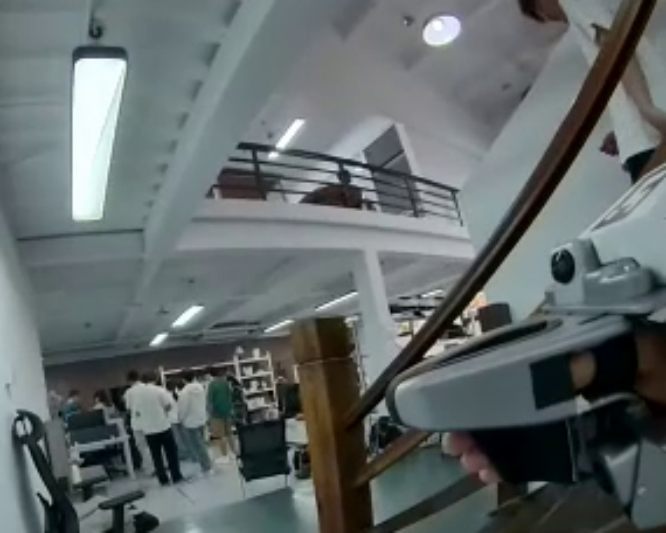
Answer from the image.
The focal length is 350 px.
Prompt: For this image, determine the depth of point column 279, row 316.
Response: About 18.1 feet from the camera.

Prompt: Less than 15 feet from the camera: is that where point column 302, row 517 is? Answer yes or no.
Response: yes

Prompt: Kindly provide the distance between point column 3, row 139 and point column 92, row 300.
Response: It comes to 9.9 feet.

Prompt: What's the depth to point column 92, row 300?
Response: The camera is 12.5 feet from point column 92, row 300.

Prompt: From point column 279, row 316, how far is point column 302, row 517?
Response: The distance is about 11.5 feet.

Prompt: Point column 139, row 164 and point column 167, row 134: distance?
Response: Around 1.1 feet, point to point.

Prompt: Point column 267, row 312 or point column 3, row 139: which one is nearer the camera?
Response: I'd say point column 3, row 139.

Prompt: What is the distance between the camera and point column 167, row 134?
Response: The camera is 6.6 feet from point column 167, row 134.

